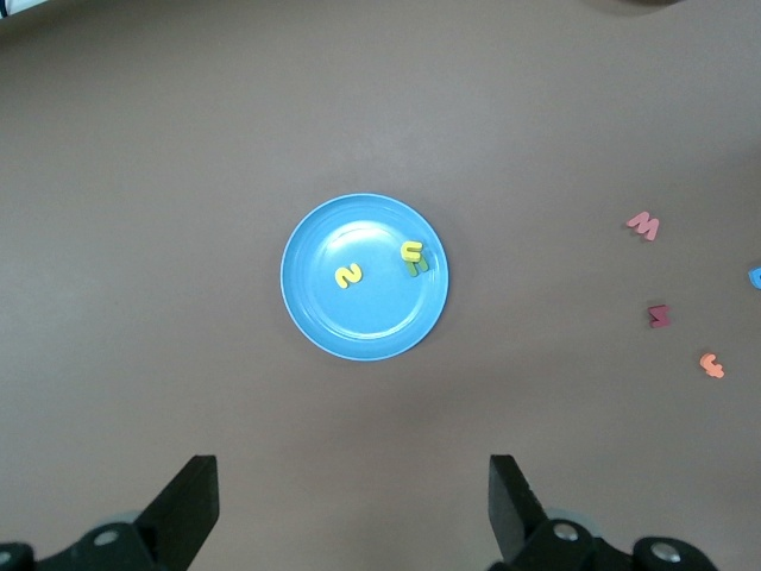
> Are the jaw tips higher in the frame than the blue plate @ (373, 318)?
no
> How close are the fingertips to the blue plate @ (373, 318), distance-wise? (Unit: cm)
40.0
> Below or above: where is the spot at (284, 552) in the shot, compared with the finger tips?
below
